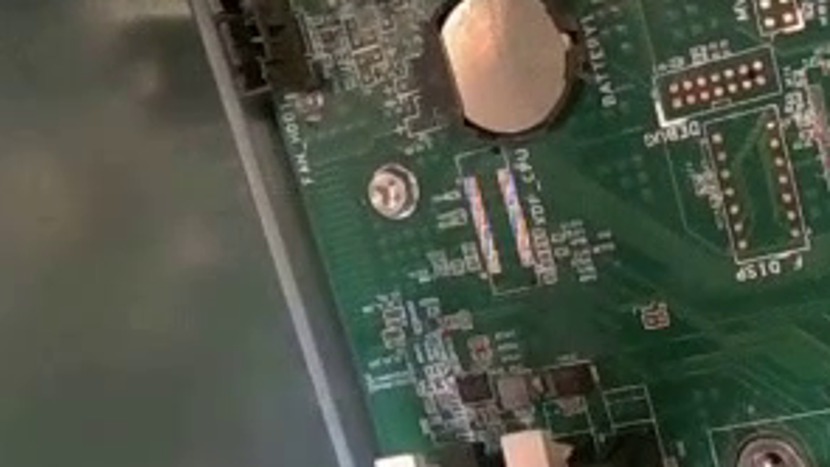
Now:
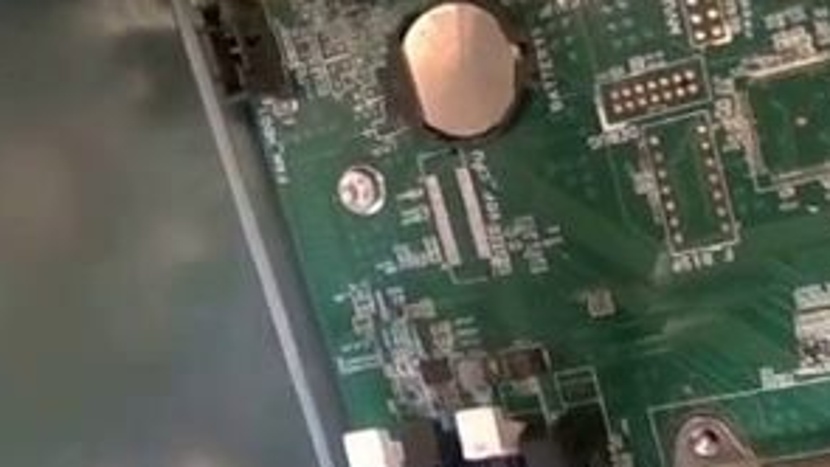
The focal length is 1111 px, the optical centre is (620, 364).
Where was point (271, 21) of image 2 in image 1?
[295, 8]
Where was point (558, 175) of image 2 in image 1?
[610, 176]
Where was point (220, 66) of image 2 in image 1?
[240, 56]
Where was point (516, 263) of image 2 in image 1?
[562, 271]
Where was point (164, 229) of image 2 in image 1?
[180, 236]
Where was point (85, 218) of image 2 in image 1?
[95, 224]
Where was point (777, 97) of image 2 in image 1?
out of view
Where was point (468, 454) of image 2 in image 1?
out of view
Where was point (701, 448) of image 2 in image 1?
out of view
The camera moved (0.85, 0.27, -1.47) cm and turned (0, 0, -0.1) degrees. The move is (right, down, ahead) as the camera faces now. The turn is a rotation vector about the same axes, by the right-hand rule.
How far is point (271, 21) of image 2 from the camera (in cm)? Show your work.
Match in image 1: (295, 8)
Lens distortion: small
Without the rotation = (295, 8) rotated by (0, 0, 0.1) degrees = (296, 7)
Parallax in x = 296 - 271 = 25 px
Pixels from centre = 296 - 620 = -324 px
Depth = (focal length · move right - pixels from centre · move ahead) / parallax = (1111 · 0.85 - (-324) · (-1.47)) / 25 = (944.35 - 476.28) / 25 = 468.07 / 25 = 18.7 cm
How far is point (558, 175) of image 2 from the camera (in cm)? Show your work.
Match in image 1: (610, 176)
Lens distortion: small
Without the rotation = (610, 176) rotated by (0, 0, 0.1) degrees = (610, 176)
Parallax in x = 610 - 558 = 52 px
Pixels from centre = 610 - 620 = -10 px
Depth = (focal length · move right - pixels from centre · move ahead) / parallax = (1111 · 0.85 - (-10) · (-1.47)) / 52 = (944.35 - 14.7) / 52 = 929.65 / 52 = 17.9 cm
